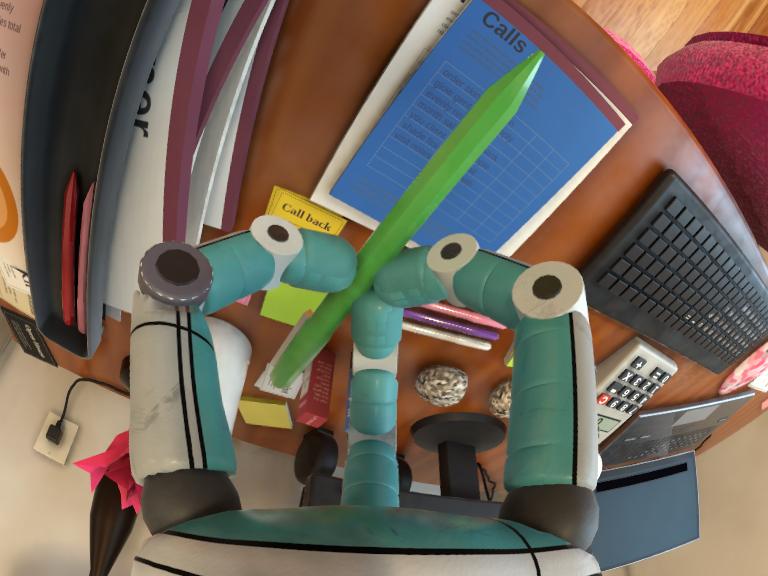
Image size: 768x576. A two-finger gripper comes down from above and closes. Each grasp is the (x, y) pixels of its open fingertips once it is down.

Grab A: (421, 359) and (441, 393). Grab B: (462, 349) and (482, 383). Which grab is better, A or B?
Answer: A

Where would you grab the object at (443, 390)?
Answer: [[405, 379], [475, 372]]

